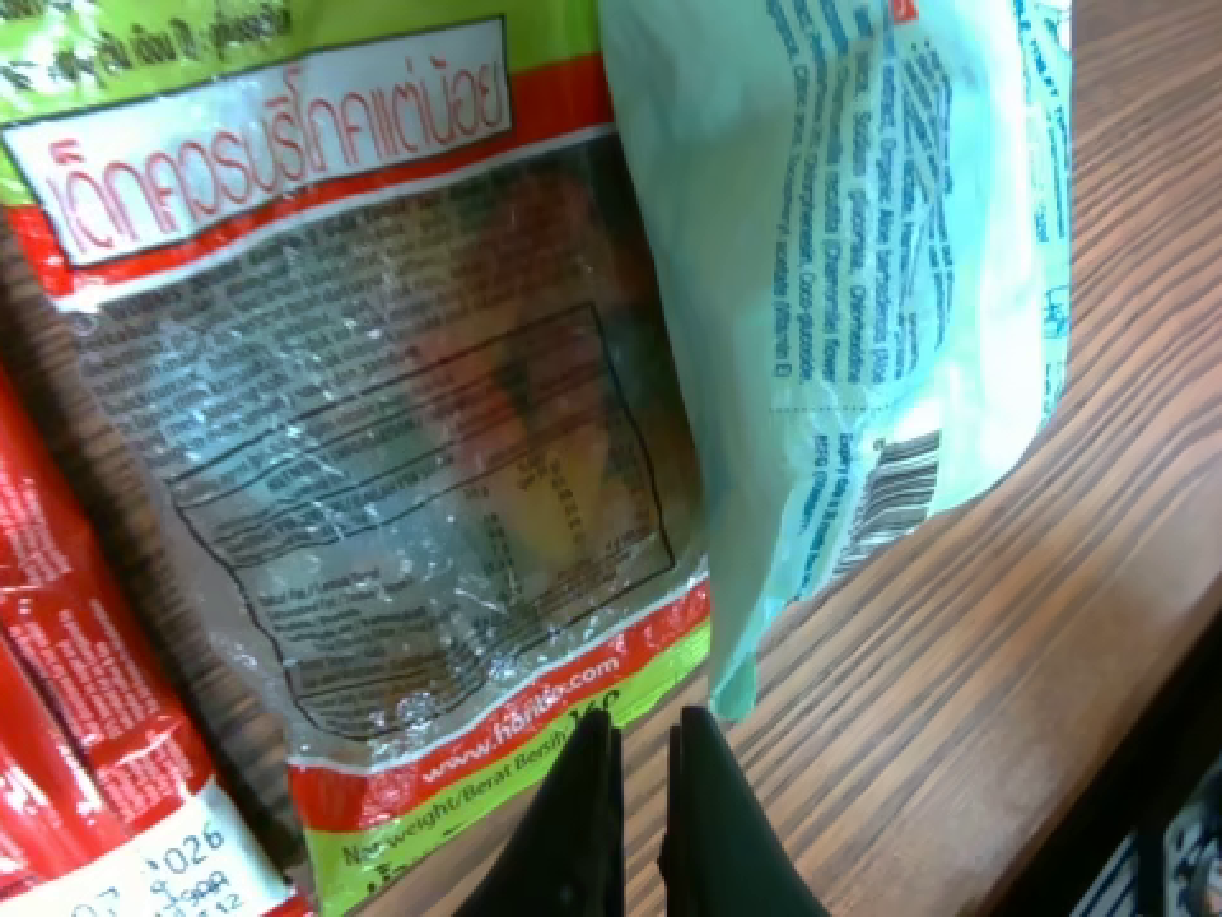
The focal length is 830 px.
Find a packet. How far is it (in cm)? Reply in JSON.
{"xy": [843, 126], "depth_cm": 8.0}
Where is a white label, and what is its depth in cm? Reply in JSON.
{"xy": [143, 169], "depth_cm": 7.5}
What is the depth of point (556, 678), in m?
0.118
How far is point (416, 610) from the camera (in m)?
0.104
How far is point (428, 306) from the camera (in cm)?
10.0
